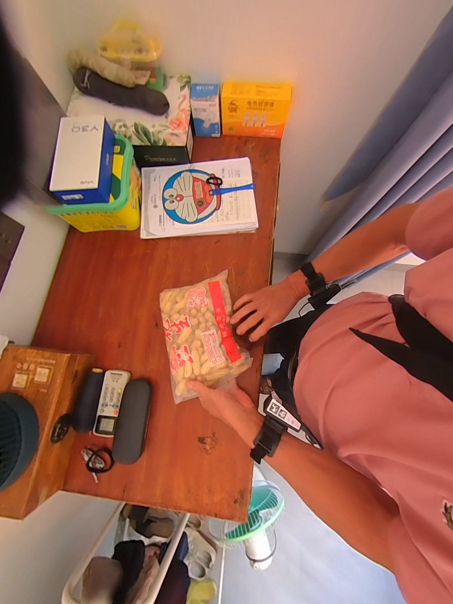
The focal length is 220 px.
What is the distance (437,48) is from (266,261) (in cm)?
54.2

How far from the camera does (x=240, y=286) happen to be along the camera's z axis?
0.537 metres

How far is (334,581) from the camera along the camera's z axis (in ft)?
3.741

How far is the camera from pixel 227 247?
22.22 inches

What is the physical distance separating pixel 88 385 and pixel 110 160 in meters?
0.501

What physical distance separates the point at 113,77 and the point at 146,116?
85 mm

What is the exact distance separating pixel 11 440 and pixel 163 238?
1.567 ft

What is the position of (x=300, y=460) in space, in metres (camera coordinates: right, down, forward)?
(0.119, 0.254, 0.348)

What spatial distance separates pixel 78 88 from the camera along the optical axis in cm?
52.7

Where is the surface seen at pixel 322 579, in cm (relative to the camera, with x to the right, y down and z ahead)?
(50.6, 145.6, 113.8)

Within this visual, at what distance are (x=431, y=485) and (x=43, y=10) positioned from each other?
1145 mm

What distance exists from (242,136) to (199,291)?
1.627 feet

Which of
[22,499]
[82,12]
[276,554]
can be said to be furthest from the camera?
[276,554]

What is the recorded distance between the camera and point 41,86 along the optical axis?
0.422 meters

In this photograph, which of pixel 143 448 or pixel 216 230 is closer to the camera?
pixel 143 448

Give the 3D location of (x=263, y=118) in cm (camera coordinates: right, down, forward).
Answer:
(10.0, -49.3, 58.2)

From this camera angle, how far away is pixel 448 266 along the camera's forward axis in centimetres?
21.4

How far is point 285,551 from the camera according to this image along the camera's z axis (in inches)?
44.42

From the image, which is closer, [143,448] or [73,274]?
[143,448]

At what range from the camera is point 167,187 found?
0.589m

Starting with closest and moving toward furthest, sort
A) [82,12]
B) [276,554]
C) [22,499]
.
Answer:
[22,499] → [82,12] → [276,554]

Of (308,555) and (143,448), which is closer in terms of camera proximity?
(143,448)

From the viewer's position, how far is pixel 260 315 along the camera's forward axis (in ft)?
1.488
